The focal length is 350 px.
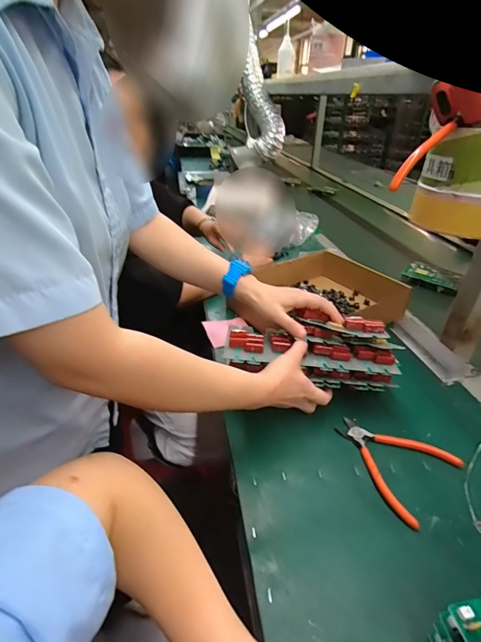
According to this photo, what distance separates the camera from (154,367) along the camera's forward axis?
31.7 centimetres

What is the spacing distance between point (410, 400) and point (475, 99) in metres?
0.390

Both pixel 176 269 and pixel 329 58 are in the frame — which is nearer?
pixel 176 269

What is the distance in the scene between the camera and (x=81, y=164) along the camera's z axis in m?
0.333

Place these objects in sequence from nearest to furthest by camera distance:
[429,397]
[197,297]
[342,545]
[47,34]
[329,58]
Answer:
[47,34]
[342,545]
[429,397]
[197,297]
[329,58]

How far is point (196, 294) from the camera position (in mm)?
764

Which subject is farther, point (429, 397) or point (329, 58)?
point (329, 58)

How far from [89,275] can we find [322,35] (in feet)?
4.457

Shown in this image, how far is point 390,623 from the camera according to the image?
31.3cm

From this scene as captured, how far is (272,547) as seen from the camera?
1.201 ft

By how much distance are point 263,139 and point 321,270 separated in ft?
3.504

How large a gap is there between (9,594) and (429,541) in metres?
0.379

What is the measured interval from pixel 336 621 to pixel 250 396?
21.4 cm

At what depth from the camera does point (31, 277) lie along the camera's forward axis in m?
0.239

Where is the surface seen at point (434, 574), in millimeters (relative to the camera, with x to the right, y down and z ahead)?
(187, 244, 342)

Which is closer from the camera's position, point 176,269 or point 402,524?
point 402,524

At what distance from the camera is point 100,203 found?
376 millimetres

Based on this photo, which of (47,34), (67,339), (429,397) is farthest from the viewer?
(429,397)

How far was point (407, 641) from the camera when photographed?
30.2 cm

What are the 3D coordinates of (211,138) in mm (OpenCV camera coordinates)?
(-199, -1264, 2458)

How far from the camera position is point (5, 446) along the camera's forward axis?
1.359 feet

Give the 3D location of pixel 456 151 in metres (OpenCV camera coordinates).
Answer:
(0.262, -0.205, 0.430)

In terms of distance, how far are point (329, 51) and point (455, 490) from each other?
1.383 meters
